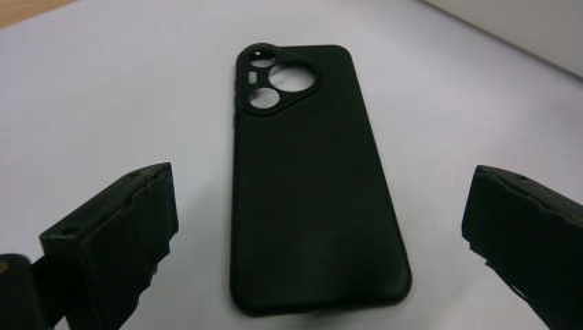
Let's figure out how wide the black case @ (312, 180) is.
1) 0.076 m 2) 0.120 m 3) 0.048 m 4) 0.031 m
1)
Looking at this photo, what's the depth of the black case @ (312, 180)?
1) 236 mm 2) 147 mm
2)
